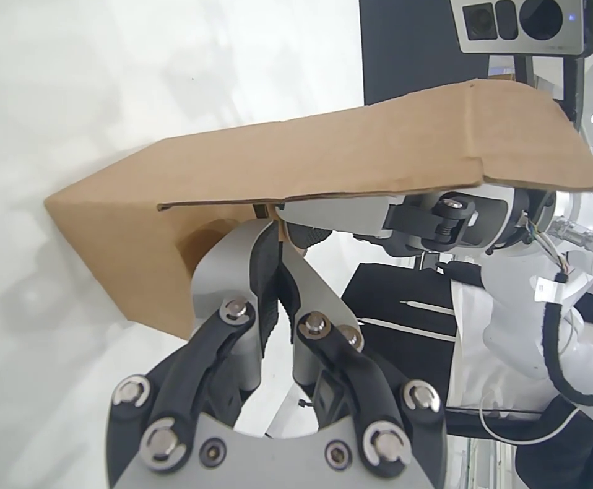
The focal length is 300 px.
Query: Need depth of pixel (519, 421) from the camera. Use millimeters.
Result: Depth: 671 millimeters.
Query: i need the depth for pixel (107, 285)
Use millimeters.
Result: Maybe 149 millimeters.
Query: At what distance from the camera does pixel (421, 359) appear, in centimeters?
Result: It's roughly 75 centimeters from the lens.
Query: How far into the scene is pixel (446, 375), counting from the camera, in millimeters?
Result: Pixel (446, 375) sits about 707 millimeters away.
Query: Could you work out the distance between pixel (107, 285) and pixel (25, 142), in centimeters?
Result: Approximately 8 centimeters.
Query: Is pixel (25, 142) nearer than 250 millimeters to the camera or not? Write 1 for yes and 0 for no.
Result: 1
